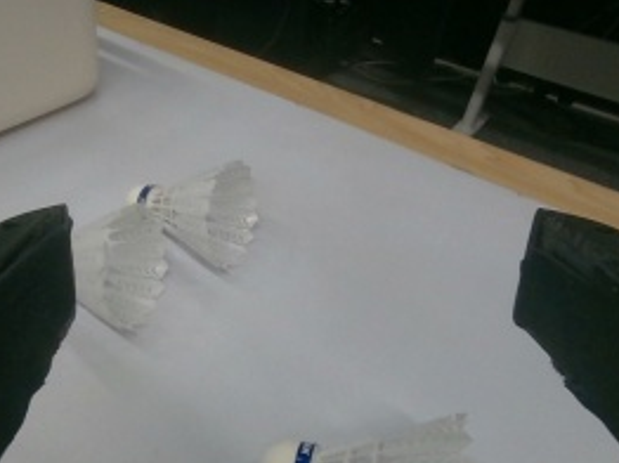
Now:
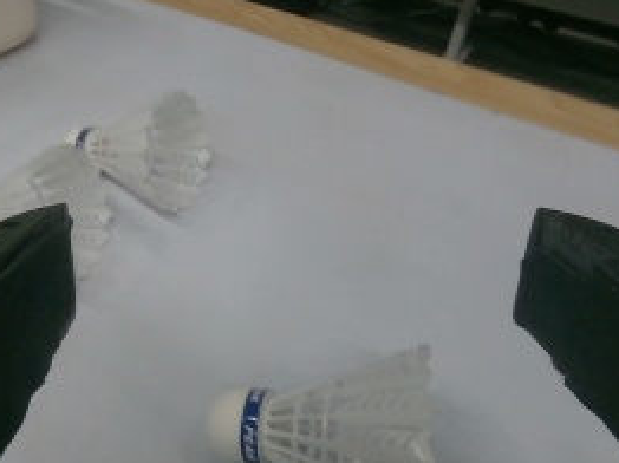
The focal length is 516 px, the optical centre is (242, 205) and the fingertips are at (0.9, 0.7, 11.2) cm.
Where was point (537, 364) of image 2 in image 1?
[566, 429]
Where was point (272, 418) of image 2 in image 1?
out of view
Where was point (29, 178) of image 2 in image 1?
[101, 230]
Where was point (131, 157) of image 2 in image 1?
[190, 217]
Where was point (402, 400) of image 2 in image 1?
[446, 462]
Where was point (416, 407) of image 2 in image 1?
out of view
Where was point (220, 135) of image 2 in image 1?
[266, 200]
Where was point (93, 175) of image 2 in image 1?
[155, 231]
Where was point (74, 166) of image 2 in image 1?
[138, 221]
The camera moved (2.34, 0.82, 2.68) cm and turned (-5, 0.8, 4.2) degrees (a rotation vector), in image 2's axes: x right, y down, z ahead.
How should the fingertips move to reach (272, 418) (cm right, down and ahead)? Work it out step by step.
Same point in image 1: out of view, so can't triangulate
Depth ≈ 17.5 cm
Right of the camera = (x - centre x) * depth / focal length = (272 - 242) * 17.5 / 516 = 1.0 cm
Down from the camera = (y - centre y) * depth / focal length = (418 - 205) * 17.5 / 516 = 7.2 cm
Offset = (right, down, depth) - fingertips = (1.0, 7.2, 17.5) - (0.9, 0.7, 11.2) = (0.1, 6.5, 6.3) cm
Between the fingers? no
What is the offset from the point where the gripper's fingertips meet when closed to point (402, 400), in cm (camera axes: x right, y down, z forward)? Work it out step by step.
Same point in image 1: (446, 462)
Lens distortion: small
Without the rotation = (446, 462) rotated by (5, -0.8, -4.2) degrees = (446, 392)
Parallax in x = 446 - 402 = 44 px
Pixels from centre = 446 - 242 = 204 px
Depth = (focal length * move right - pixels from centre * move ahead) / parallax = (516 * 2.34 - 204 * 2.68) / 44 = (1207.44 - 546.72) / 44 = 660.72 / 44 = 15.0 cm
Right of the camera = (x - centre x) * depth / focal length = (402 - 242) * 15.0 / 516 = 4.7 cm
Down from the camera = (y - centre y) * depth / focal length = (400 - 205) * 15.0 / 516 = 5.7 cm
Offset = (right, down, depth) - fingertips = (4.7, 5.7, 15.0) - (0.9, 0.7, 11.2) = (3.8, 5.0, 3.8) cm
Between the fingers? no
